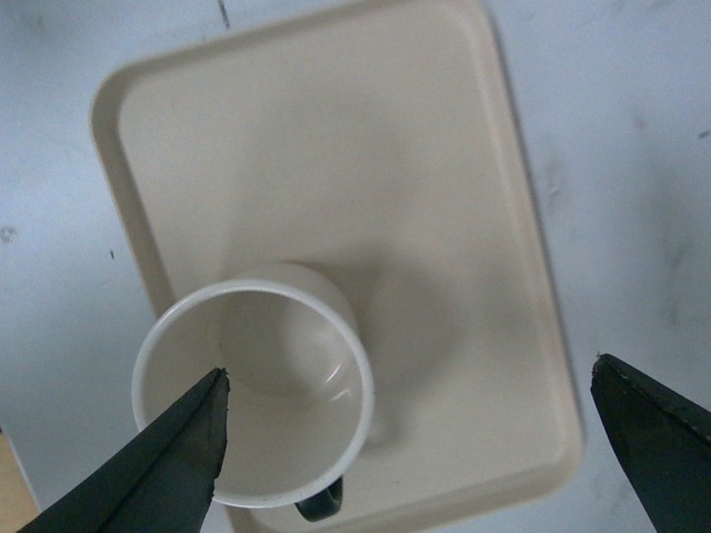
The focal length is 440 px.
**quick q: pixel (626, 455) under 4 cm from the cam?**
no

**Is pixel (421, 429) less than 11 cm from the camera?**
no

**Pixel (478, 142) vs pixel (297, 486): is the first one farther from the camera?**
yes

